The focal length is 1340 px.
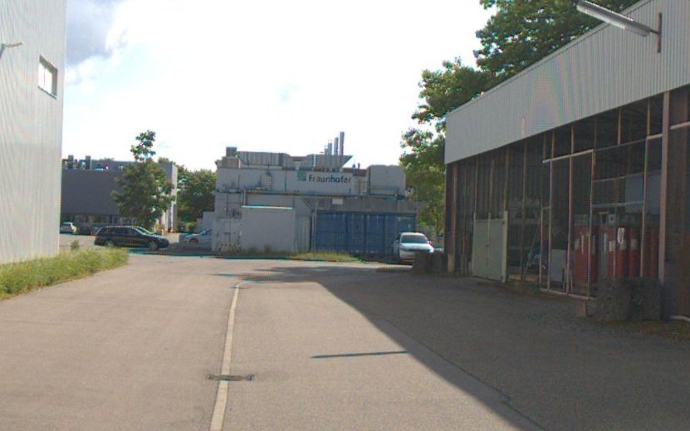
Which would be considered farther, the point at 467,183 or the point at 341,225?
the point at 341,225

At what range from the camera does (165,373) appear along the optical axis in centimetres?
1457

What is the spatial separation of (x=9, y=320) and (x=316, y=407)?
30.4 feet

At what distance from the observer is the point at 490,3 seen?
60682mm

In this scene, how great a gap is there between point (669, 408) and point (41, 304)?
1508 cm

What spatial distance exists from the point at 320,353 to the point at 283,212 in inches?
2381

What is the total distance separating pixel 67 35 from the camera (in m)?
49.4

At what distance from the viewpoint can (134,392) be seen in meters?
12.7

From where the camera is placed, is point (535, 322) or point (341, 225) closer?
point (535, 322)

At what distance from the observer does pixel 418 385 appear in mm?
13429

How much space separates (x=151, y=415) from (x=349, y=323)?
450 inches

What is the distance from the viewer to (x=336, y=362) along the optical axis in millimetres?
16162

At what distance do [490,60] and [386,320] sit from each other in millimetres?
33078

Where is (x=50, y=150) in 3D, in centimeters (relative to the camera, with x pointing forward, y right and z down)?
(4629, -1027, -215)

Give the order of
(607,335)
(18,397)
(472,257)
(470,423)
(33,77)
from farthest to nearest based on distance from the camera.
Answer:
(472,257) → (33,77) → (607,335) → (18,397) → (470,423)

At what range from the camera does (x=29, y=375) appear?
13439mm

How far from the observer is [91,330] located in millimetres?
19596

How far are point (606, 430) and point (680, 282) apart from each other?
45.1 feet

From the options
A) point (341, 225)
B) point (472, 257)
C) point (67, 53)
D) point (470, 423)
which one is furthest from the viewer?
point (341, 225)

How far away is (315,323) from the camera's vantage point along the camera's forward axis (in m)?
22.7

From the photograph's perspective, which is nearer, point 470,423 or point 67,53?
point 470,423

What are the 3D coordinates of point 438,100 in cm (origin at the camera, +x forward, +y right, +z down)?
(5750, 401, -469)

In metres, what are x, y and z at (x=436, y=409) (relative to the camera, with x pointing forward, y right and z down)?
(11.55, 0.78, 1.59)
